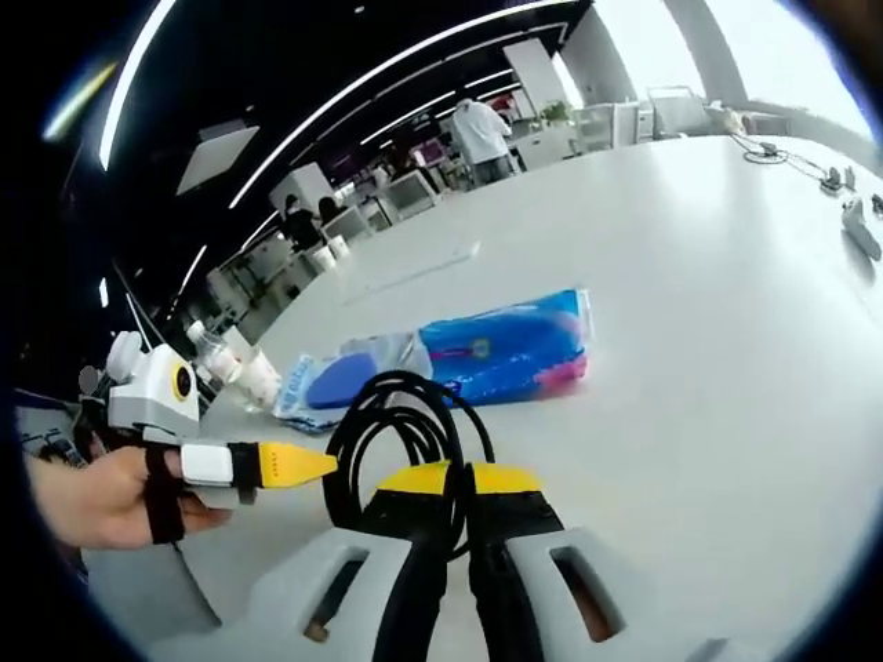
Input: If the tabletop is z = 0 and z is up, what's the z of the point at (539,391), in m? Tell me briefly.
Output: Its height is 0.000 metres.
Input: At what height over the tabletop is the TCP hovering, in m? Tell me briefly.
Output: I'd estimate 0.044 metres.
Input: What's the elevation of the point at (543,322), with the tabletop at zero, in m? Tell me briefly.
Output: Its height is 0.024 metres.
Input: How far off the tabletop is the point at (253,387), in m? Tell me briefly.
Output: Its height is 0.055 metres.
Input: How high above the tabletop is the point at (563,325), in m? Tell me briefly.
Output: Its height is 0.022 metres.
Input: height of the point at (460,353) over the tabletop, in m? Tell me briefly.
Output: Its height is 0.017 metres.
